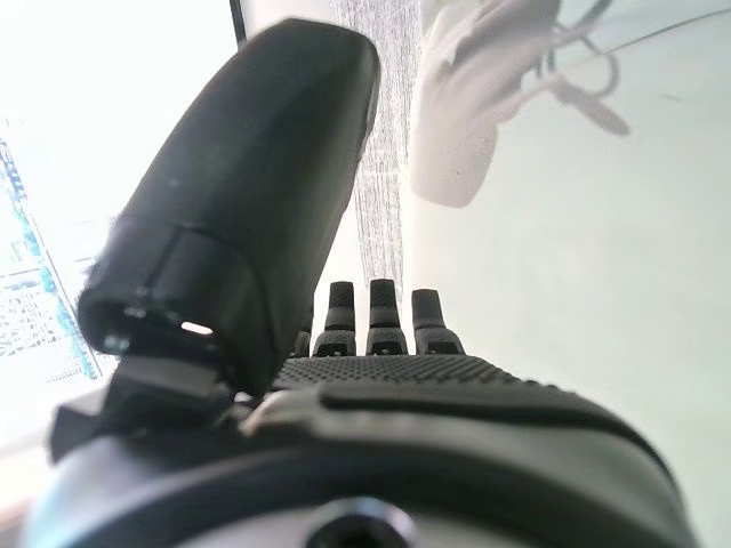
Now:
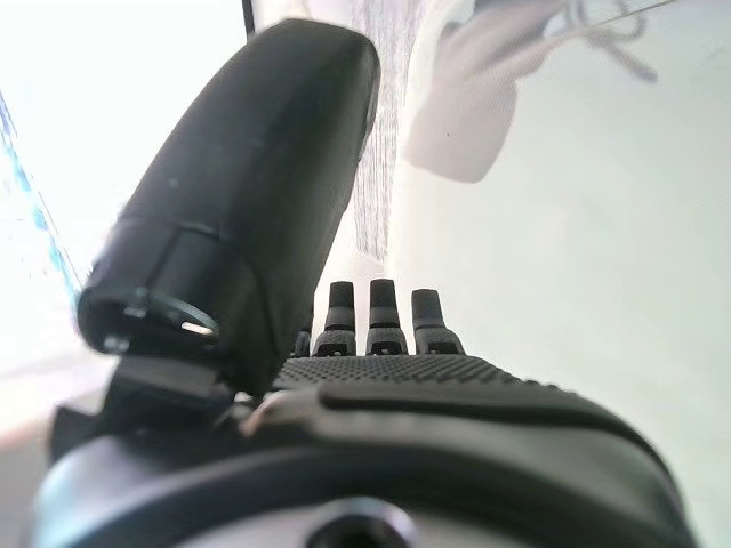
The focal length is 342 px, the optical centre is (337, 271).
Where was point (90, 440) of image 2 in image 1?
on the gripper
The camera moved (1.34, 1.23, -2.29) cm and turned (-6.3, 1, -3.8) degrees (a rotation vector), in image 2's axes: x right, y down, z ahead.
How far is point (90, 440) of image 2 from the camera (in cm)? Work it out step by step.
Match in image 1: it moves with the camera, so can't triangulate
Depth ≈ 5.2 cm
